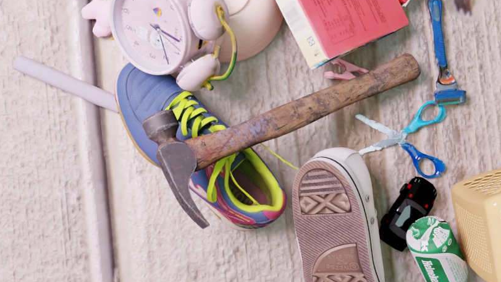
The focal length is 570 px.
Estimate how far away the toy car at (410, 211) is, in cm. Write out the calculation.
Edges: (427, 180), (387, 244)
Physical size ≈ 9.1 cm
Size in pixels = √((427 - 387)² + (244 - 180)²) = 75 px
Depth = focal length · physical size / size in pixels = 570 · 9.1 / 75 = 69.2 cm
